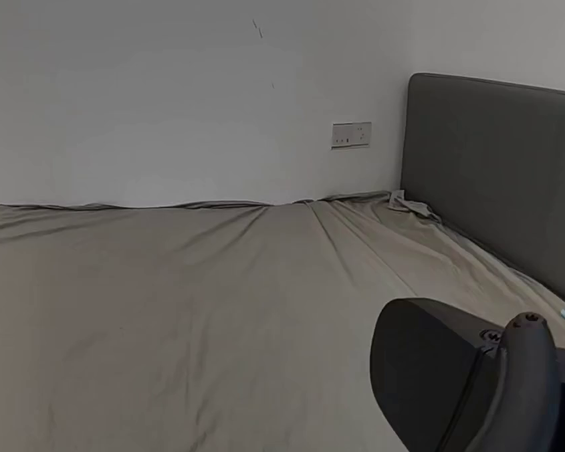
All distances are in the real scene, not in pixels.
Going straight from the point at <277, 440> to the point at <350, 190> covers 1.15 m.
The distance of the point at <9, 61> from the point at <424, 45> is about 1.58 m.
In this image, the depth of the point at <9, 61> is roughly 0.94 m.
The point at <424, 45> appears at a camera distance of 1.38 m.
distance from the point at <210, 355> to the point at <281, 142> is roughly 0.87 m
